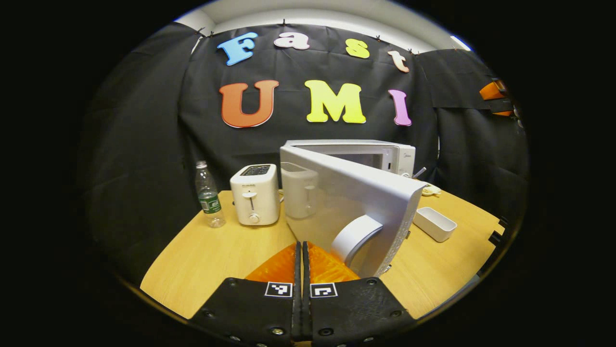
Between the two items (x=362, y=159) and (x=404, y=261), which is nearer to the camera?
(x=404, y=261)

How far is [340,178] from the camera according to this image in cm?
15.6

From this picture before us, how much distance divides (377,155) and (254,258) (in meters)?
0.445

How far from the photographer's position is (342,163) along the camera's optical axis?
17.1 centimetres

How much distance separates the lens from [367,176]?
12.6cm

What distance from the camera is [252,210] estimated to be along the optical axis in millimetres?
381

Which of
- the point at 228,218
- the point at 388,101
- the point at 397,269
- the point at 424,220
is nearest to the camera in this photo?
the point at 397,269

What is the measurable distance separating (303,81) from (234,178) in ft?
2.195

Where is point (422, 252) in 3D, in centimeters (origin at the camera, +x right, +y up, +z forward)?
(26.7, -19.8, 23.5)

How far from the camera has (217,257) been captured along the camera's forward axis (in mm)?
257

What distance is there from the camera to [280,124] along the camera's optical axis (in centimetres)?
69.5

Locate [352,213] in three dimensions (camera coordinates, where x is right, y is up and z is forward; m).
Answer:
(0.046, -0.041, 0.143)

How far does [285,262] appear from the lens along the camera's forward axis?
0.327ft

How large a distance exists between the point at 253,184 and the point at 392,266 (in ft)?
1.246

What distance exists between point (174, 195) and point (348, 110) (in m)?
1.031

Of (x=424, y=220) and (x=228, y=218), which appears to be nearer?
(x=424, y=220)

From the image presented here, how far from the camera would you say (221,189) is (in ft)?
2.319

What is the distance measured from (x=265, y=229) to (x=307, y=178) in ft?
0.821

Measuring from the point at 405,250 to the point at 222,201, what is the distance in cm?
63.5

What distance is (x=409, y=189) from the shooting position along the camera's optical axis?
0.094 m

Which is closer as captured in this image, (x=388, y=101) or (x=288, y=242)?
(x=288, y=242)

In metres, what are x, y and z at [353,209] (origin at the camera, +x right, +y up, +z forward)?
(0.046, -0.036, 0.141)

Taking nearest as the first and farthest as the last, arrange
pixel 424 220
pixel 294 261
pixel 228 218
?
pixel 294 261 < pixel 424 220 < pixel 228 218
